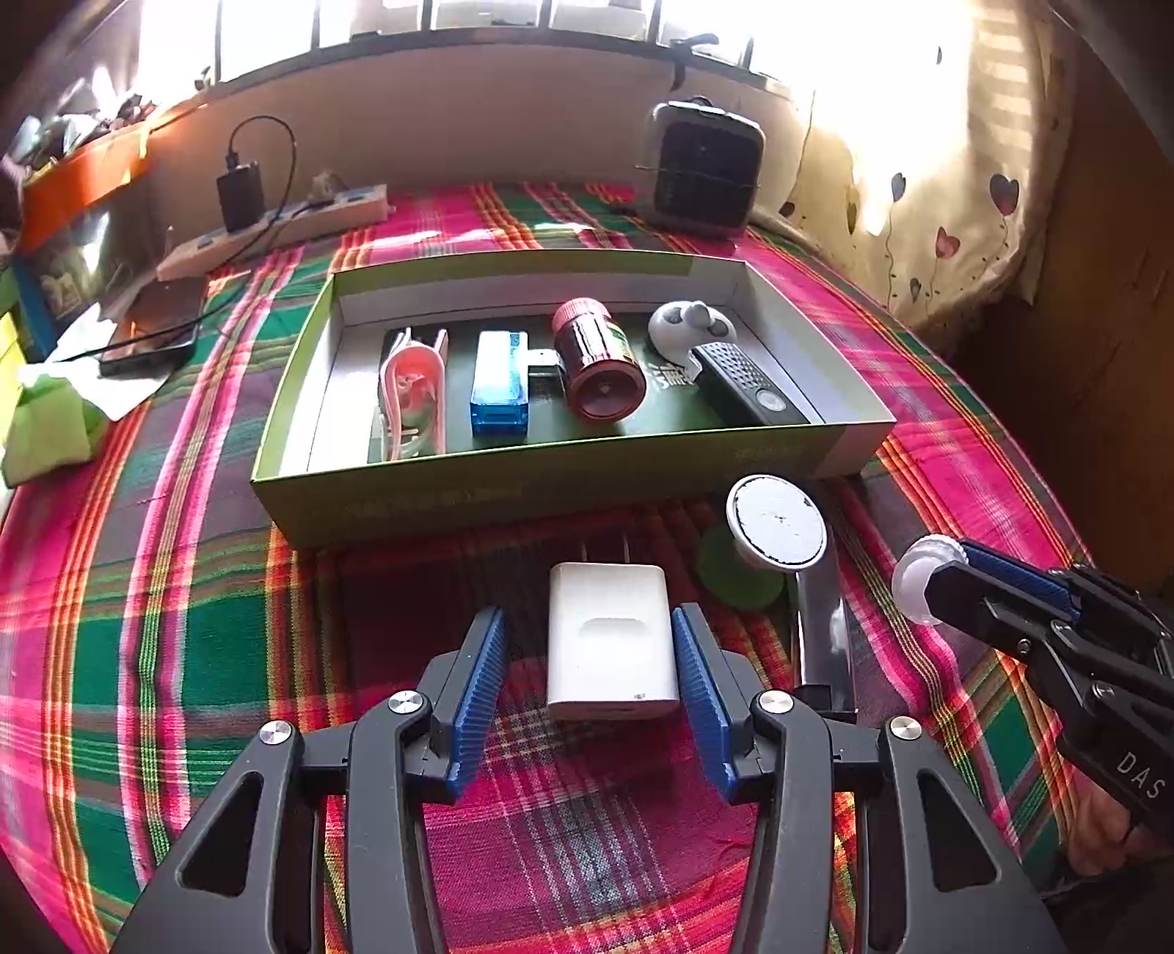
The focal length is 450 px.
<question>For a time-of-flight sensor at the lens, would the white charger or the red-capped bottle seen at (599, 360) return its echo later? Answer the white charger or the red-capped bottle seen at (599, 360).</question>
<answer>The red-capped bottle</answer>
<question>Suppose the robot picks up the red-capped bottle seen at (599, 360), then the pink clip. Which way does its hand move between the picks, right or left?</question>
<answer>Left</answer>
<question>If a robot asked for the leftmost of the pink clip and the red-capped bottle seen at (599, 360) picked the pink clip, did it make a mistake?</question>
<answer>No</answer>
